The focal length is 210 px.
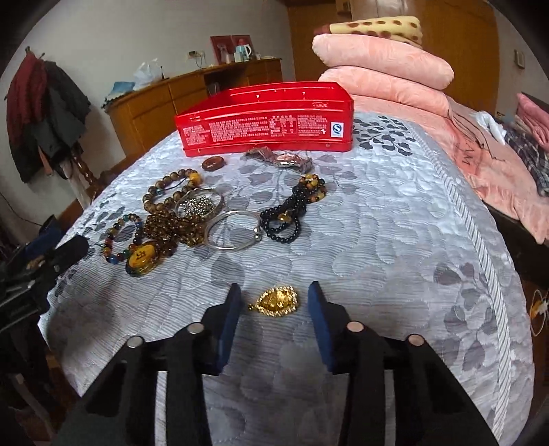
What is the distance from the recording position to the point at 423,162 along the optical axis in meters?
0.222

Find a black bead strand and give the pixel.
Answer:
(285, 223)

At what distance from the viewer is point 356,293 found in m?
0.120

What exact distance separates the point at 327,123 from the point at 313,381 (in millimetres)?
255

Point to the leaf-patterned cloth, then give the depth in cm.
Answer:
(377, 257), 13.6 cm

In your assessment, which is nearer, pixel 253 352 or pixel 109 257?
pixel 253 352

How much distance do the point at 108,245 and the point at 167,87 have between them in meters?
1.698

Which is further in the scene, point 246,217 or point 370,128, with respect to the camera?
point 370,128

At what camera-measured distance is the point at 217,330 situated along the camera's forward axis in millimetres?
77

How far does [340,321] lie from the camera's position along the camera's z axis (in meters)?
0.082

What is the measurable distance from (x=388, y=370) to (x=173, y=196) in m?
0.232

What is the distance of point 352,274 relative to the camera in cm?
13.1

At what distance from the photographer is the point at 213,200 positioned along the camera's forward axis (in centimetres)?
20.3

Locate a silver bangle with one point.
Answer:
(256,237)

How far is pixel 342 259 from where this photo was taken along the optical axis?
14.0cm

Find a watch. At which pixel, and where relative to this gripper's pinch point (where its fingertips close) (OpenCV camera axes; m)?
(285, 160), offset (0.011, -0.121, 0.102)

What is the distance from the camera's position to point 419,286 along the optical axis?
114 mm

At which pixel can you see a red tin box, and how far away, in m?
(268, 117), 0.232 m

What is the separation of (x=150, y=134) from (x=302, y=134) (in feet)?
5.152

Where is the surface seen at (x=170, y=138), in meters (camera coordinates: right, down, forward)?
(-0.236, -0.216, 0.400)

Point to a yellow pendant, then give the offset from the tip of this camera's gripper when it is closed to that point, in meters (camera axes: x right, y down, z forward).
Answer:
[141, 262], offset (-0.111, -0.012, 0.019)

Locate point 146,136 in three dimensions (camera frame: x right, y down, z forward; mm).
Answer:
(-973, -741, 1263)

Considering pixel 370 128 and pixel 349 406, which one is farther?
pixel 370 128
